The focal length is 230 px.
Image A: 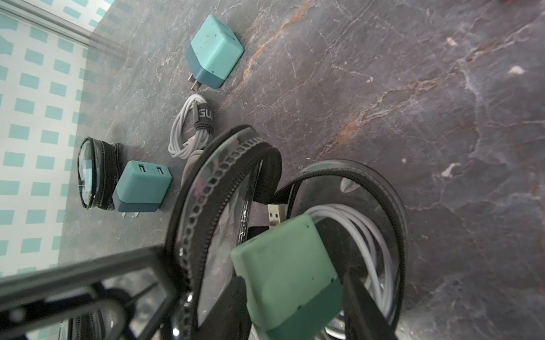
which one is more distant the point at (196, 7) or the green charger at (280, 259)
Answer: the point at (196, 7)
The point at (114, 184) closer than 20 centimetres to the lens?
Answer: no
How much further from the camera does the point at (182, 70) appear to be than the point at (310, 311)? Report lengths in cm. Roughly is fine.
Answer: around 18 centimetres
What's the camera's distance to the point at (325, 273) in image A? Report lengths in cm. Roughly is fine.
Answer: around 11 centimetres
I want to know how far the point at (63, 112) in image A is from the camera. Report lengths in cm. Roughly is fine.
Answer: around 66 centimetres
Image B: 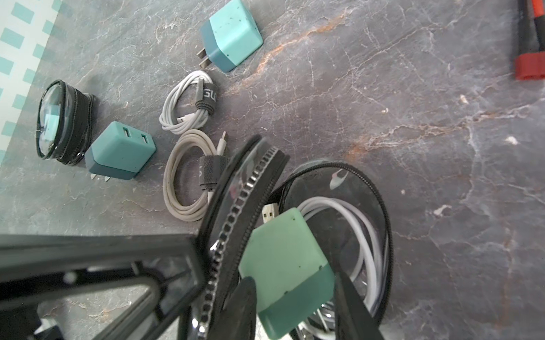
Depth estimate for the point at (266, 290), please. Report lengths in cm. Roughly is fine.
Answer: around 10 centimetres
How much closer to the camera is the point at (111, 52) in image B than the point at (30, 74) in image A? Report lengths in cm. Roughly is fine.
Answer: 25 centimetres
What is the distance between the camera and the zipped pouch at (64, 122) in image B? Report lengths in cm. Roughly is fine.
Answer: around 31 centimetres
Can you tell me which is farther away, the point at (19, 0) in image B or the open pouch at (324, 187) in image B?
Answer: the point at (19, 0) in image B
